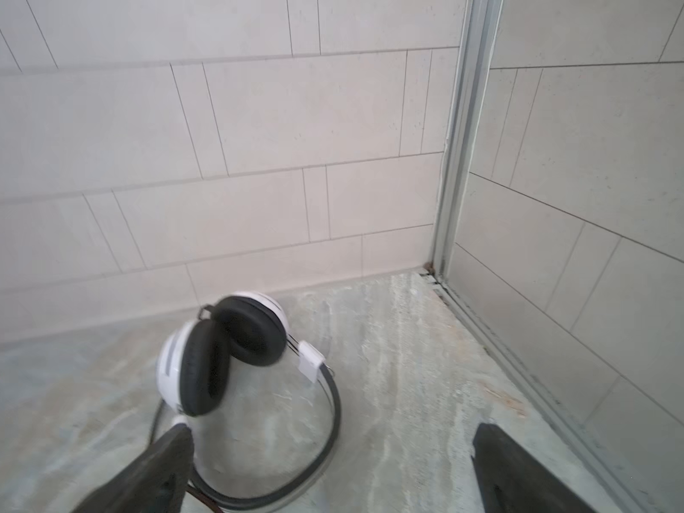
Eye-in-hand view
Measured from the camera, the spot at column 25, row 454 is 28.8 cm away.
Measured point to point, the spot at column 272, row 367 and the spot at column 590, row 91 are 45.0 cm apart.
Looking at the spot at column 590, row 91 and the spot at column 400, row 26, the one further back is the spot at column 400, row 26.
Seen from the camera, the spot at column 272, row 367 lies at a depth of 37.7 cm.
